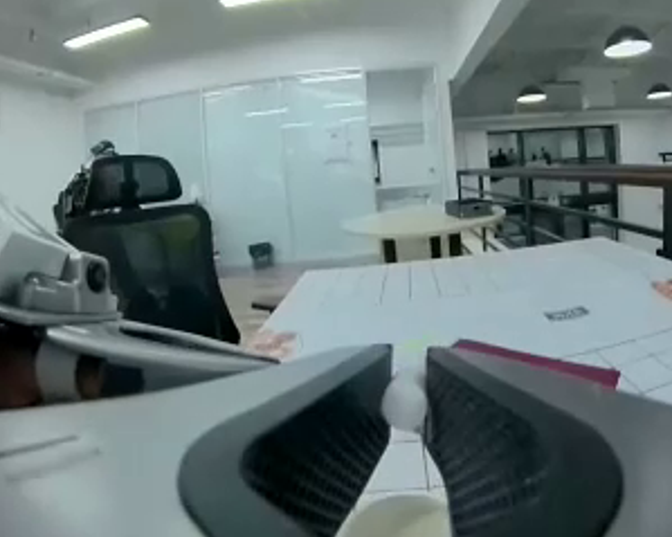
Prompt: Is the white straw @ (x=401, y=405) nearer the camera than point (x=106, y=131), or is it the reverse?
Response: white straw @ (x=401, y=405)

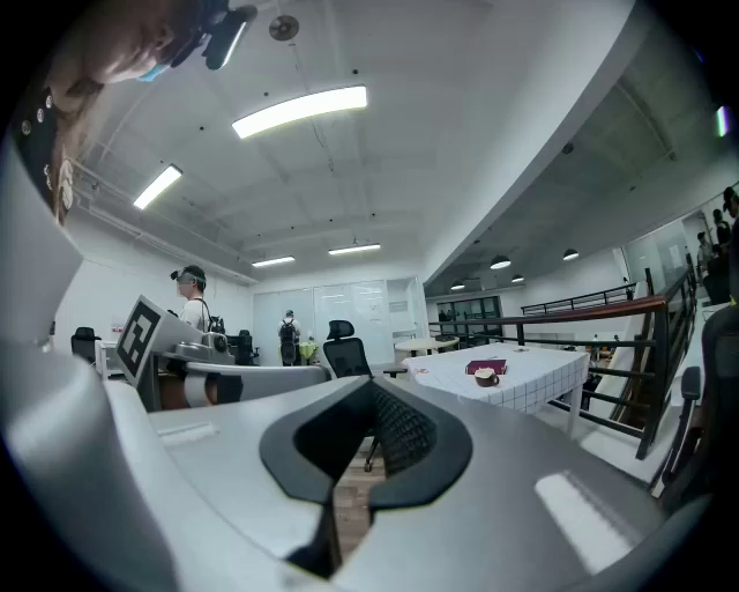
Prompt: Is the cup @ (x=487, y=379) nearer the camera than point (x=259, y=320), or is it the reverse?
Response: cup @ (x=487, y=379)

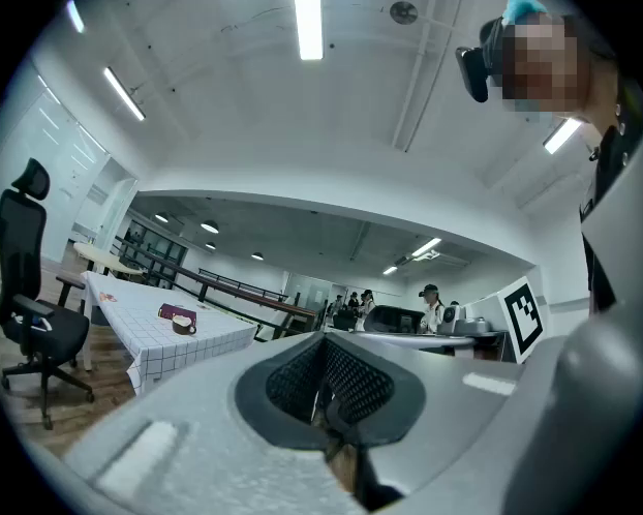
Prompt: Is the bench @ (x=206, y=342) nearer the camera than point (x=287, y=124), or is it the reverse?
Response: bench @ (x=206, y=342)

